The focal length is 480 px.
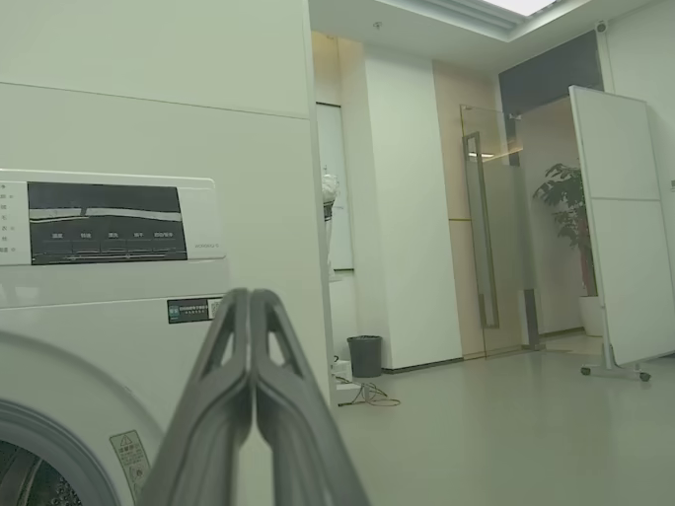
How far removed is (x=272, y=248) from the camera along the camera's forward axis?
126.1 centimetres

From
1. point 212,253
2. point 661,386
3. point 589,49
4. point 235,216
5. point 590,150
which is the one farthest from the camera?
point 589,49

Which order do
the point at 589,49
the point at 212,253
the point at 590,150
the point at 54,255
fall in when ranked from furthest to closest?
the point at 589,49 > the point at 590,150 > the point at 212,253 > the point at 54,255

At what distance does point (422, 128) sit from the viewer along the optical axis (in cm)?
403.5

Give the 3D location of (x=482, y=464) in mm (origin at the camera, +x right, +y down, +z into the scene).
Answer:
(519, 776, 1918)

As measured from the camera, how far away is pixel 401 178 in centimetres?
383.1

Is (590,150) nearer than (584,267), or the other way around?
(590,150)

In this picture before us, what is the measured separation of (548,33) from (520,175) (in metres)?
1.15

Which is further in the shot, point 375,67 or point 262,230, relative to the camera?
point 375,67

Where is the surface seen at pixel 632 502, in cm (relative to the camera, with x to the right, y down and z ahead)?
(86.1, 74.1, 160.5)

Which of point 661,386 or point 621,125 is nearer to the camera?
point 661,386

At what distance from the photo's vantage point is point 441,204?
401.9 centimetres

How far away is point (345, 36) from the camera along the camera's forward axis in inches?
150.95

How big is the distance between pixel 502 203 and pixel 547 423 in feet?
7.70

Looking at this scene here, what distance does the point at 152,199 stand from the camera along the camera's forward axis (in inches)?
18.82

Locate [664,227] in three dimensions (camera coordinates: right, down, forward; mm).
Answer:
(2261, -182, 3852)

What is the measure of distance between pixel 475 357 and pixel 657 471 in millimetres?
2223

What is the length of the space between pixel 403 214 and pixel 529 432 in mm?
1860

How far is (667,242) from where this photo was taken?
3839 mm

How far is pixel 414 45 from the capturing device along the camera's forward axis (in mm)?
4075

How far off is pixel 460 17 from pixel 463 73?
1.900 ft

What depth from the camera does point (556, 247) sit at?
466.8 centimetres

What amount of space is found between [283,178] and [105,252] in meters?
0.94
